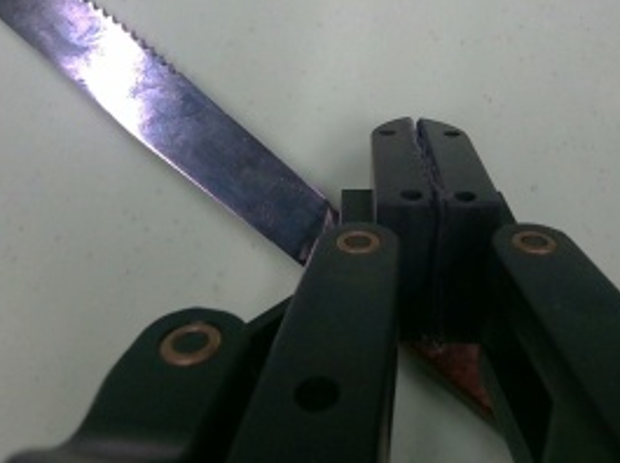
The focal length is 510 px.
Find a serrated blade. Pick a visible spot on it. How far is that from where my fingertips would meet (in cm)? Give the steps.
Where the fingertips would meet: at (424, 191), depth ≈ 11.2 cm
Serrated blade: at (150, 99), depth ≈ 10.5 cm
Ahead = object depth - fingertip depth = 10.5 - 11.2 = -0.7 cm
Right of the fingertips ≈ -5.7 cm
Down from the fingertips ≈ -1.9 cm
Total distance = √(ahead² + right² + down²) = √((-0.7)² + (-5.7)² + (-1.9)²) = 6.0 cm
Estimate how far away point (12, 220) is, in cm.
9.9
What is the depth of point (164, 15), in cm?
10.7
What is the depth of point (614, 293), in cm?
6.4
